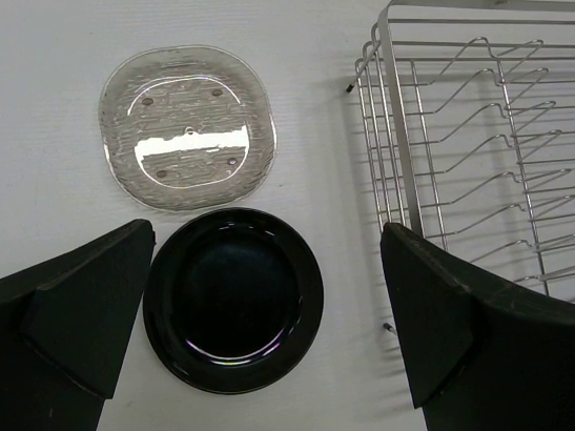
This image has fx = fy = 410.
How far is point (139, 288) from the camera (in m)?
0.141
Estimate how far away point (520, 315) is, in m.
0.065
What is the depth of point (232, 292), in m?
0.348
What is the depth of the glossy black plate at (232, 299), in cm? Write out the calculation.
Real size ≈ 15.0 cm
Opposite edges: (233, 208), (233, 393)
Size in the image = 393 − 208 = 185 px
Distance = focal length × real size / size in the image = 410 × 15.0 / 185 = 33.2 cm
